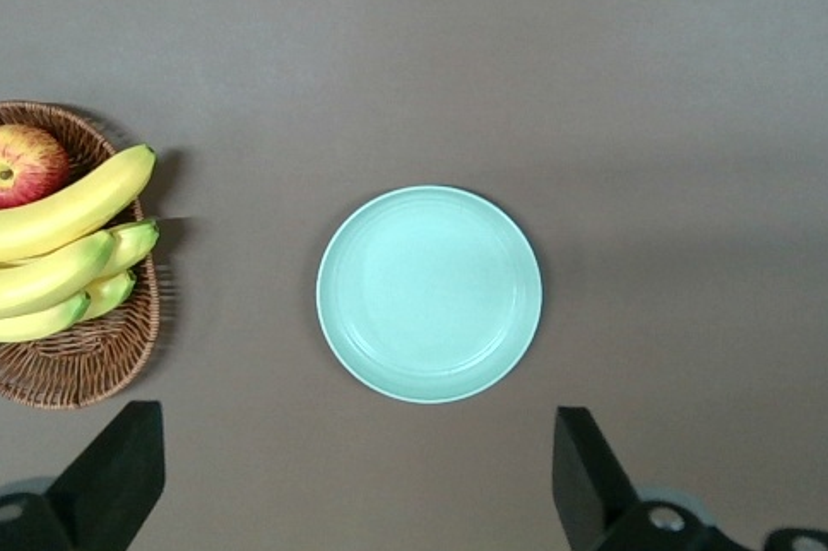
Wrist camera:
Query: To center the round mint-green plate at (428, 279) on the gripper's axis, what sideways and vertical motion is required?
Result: Shift 3.3cm right and 5.4cm down.
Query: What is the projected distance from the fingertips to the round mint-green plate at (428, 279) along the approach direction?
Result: About 43.8cm along the axis.
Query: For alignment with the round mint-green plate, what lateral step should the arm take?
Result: Roughly 3.3cm right.
